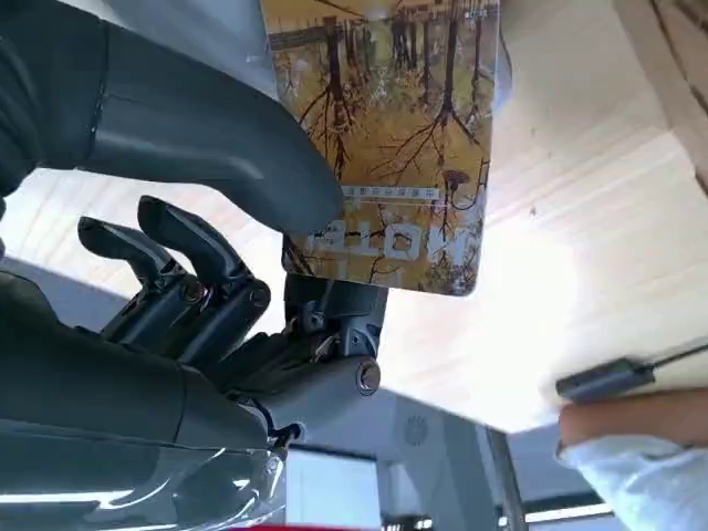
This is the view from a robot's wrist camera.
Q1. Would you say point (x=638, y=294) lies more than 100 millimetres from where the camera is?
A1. Yes.

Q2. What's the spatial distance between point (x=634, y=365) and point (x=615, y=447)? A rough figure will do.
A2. 111 millimetres.

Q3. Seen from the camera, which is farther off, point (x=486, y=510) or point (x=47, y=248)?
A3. Point (x=486, y=510).

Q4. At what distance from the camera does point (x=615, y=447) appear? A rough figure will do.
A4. 490 millimetres.

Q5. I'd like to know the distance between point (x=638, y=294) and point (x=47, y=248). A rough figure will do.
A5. 366 millimetres.

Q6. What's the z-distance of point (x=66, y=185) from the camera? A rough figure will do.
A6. 207 millimetres.

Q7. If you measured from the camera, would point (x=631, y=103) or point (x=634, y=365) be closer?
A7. Point (x=631, y=103).

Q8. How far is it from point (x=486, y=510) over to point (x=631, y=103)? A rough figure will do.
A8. 1479 millimetres.

